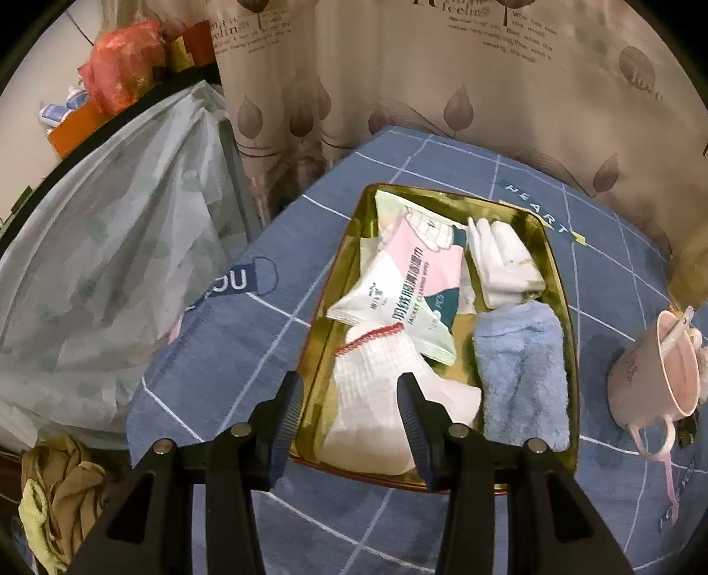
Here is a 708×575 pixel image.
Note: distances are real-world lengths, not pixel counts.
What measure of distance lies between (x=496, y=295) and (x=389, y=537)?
197 millimetres

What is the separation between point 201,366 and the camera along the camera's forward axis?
0.640 ft

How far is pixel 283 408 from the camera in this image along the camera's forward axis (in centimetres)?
8.9

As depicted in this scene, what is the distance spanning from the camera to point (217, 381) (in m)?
0.190

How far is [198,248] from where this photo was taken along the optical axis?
53.4 centimetres

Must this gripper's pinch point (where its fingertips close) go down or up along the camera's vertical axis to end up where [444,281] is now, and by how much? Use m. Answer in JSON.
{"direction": "up", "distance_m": 0.053}

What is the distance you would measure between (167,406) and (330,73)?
51.1 centimetres

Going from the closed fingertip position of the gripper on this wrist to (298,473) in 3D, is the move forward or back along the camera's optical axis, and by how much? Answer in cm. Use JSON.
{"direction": "forward", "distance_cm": 2.4}

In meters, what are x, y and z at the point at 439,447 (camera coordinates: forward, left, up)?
(0.069, -0.027, -0.042)

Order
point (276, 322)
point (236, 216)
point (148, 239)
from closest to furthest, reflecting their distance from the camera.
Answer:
point (276, 322) → point (148, 239) → point (236, 216)

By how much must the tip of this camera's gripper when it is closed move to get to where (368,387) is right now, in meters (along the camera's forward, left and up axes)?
(0.016, -0.011, -0.011)

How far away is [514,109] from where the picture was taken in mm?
283

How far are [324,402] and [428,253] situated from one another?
13.1cm

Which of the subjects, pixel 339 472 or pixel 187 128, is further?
pixel 187 128

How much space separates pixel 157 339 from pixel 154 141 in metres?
0.466

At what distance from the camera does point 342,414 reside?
0.148 meters

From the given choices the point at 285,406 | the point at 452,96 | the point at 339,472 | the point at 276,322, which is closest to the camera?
the point at 285,406

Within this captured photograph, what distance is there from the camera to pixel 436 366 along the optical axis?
0.615 ft

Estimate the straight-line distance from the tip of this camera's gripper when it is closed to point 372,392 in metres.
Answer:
0.024

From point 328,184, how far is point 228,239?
1.546ft

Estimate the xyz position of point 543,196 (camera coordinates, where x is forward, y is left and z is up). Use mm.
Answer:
(303, -288, 162)

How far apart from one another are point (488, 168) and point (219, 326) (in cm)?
41.7

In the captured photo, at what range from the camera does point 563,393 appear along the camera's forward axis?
124mm

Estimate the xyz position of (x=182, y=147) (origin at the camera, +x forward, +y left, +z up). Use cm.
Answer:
(42.7, 35.7, 33.7)

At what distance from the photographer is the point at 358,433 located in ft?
0.461

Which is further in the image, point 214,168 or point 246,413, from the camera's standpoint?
point 214,168

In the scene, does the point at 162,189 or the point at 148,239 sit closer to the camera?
the point at 162,189
